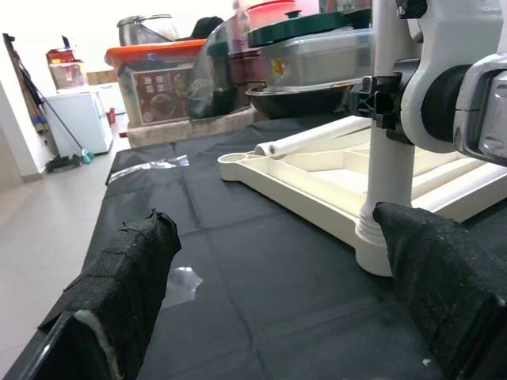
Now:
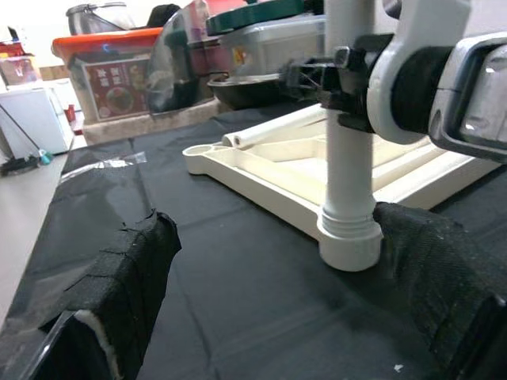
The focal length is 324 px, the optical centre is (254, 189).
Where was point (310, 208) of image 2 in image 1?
[345, 215]
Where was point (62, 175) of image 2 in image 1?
[111, 173]
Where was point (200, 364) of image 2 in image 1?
[243, 346]
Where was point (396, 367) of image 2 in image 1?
[424, 361]
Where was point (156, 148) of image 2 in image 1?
[197, 152]
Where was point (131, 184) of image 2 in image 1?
[176, 184]
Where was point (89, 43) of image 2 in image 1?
[138, 53]
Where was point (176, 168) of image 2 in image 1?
[213, 173]
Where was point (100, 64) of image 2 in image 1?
[147, 72]
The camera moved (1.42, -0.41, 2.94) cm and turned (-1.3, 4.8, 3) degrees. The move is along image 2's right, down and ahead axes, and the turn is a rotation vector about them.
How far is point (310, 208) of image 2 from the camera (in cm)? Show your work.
Same point in image 1: (345, 215)
Lens distortion: small
Without the rotation = (345, 215) rotated by (1.3, -4.8, -3) degrees = (317, 203)
Parallax in x = 317 − 310 = 7 px, too small to triangulate
Depth by eye ≈ 31.5 cm
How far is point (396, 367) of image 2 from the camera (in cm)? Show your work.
Same point in image 1: (424, 361)
Lens distortion: small
Without the rotation = (424, 361) rotated by (1.3, -4.8, -3) degrees = (397, 337)
Parallax in y = 337 − 367 = -30 px
Pixels from centre = 337 − 189 = 148 px
Depth = (focal length × move down − pixels from centre × move ahead) ÷ parallax = (324 × (-0.41) − 148 × 2.94) ÷ (-30) = (-132.84 − 435.12) ÷ (-30) = -567.96 ÷ (-30) = 18.9 cm
